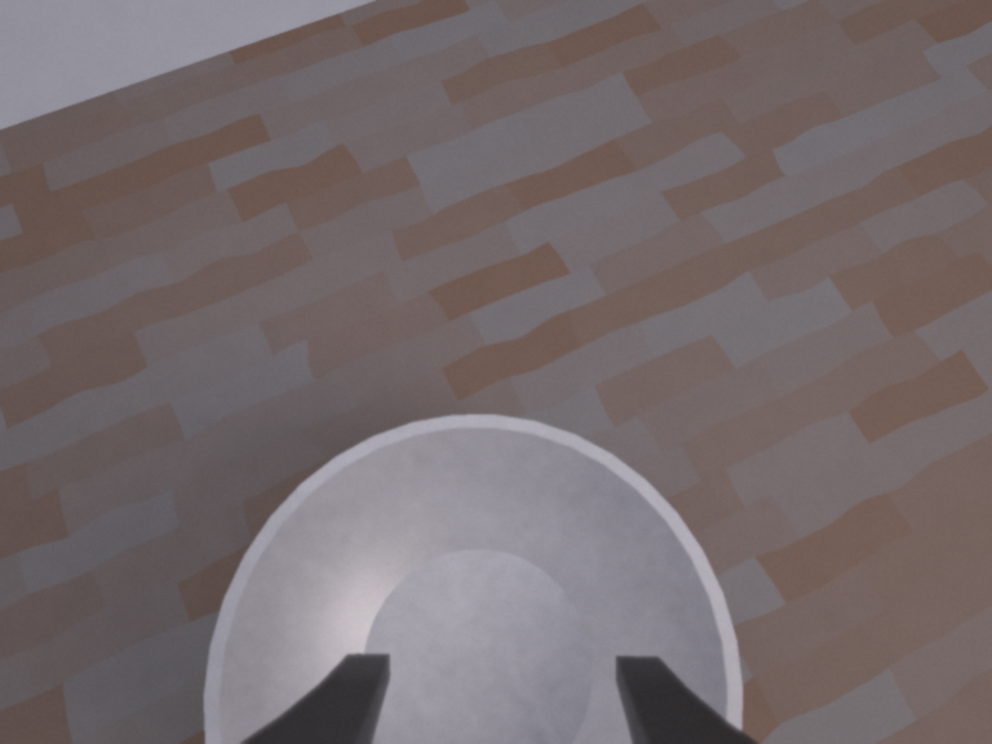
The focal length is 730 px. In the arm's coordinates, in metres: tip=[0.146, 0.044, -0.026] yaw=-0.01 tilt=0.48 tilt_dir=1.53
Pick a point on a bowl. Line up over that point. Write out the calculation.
Bowl: at (471, 590)
Going straight down, the gripper lands at: (499, 662)
Error right in the picture ≈ -0.006 m
Error up in the picture ≈ 0.017 m
Picture right, in the arm's axes = (cos(yaw), sin(yaw)) = (cos(-0.01), sin(-0.01)) = (1.000, -0.010)
Picture up, in the arm's axes = (-sin(yaw), cos(yaw)) = (0.010, 1.000)
Move = error right × picture right + error up × picture up = -0.006 × (1.000, -0.010) + 0.017 × (0.010, 1.000) = (-0.006, 0.017) m
Target = tip + move = (0.146, 0.044) + (-0.006, 0.017) = (0.140, 0.061) m
Distance to move = √((-0.006)² + 0.017²) = 0.018 m
Lined up before the move (within 0.02 m)? 0.018 < 0.02, so yes
